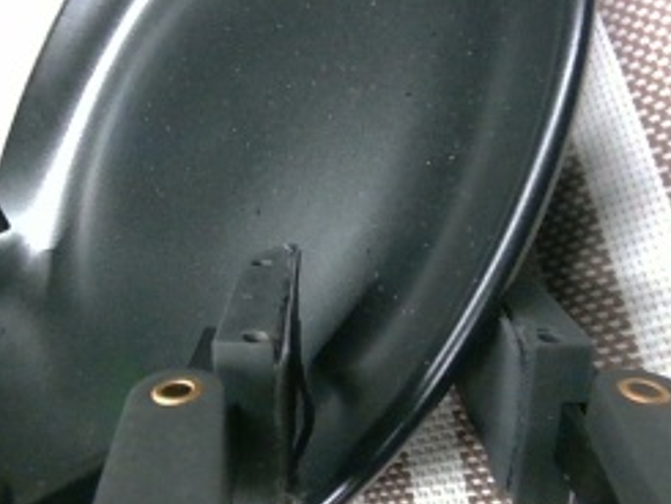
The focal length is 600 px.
Query: Say whether the spot at [195, 157] sits closer to the lens than the spot at [321, 228] does. Write 1 for yes and 0 for no.
Result: 0
Query: Say whether the spot at [628, 1] sits closer to the lens than the spot at [527, 417] does. Write 1 for yes and 0 for no.
Result: 0
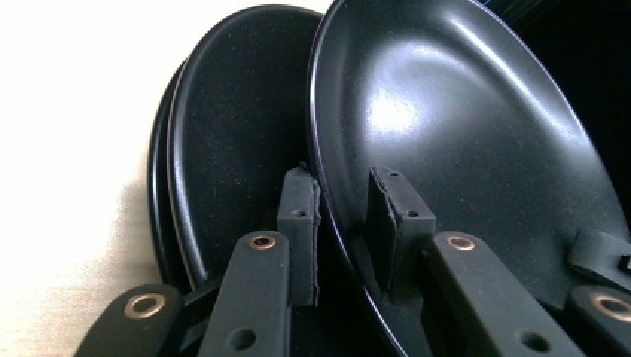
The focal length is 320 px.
Query: Say whether the spot at [287, 70] sits closer to the lens than the spot at [454, 101] does. Write 1 for yes and 0 for no.
Result: 1
Query: Say whether the spot at [551, 127] sits closer to the lens than the spot at [508, 211] does. Write 1 for yes and 0 for no.
Result: 0
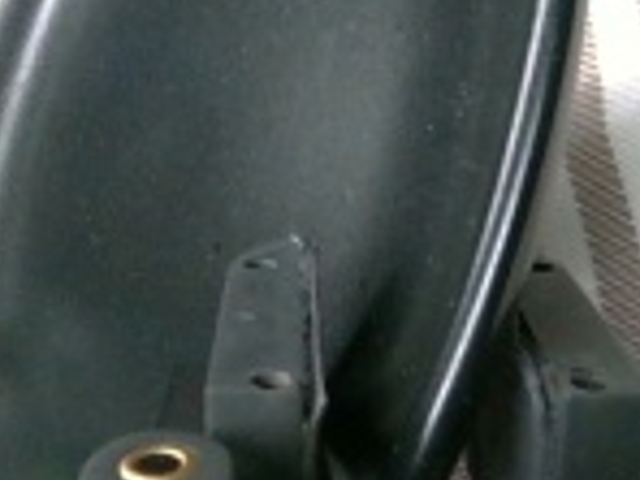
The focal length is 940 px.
Query: Say whether the spot at [257, 28] sits closer to the lens than the spot at [15, 179] does. Write 1 for yes and 0 for no.
Result: 1
Query: Say whether the spot at [274, 464] sits closer to the lens than the spot at [80, 144] does. Write 1 for yes and 0 for no.
Result: 1
